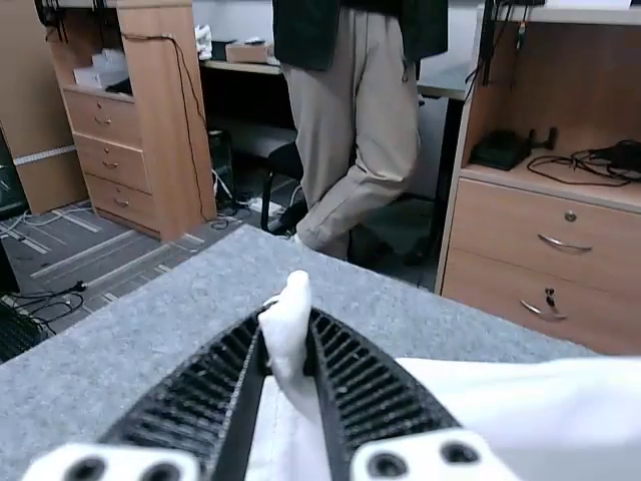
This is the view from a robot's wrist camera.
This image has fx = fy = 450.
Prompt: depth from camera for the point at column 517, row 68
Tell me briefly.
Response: The point at column 517, row 68 appears at a camera distance of 100.1 centimeters.

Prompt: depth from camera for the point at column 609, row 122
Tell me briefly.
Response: The point at column 609, row 122 appears at a camera distance of 94.5 centimeters.

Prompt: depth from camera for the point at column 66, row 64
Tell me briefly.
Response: The point at column 66, row 64 appears at a camera distance of 175.1 centimeters.

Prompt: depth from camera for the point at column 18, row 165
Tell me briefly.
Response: The point at column 18, row 165 appears at a camera distance of 194.0 centimeters.

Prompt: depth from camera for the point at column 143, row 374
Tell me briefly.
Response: The point at column 143, row 374 appears at a camera distance of 39.6 centimeters.

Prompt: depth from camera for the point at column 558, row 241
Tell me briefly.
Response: The point at column 558, row 241 appears at a camera distance of 94.0 centimeters.

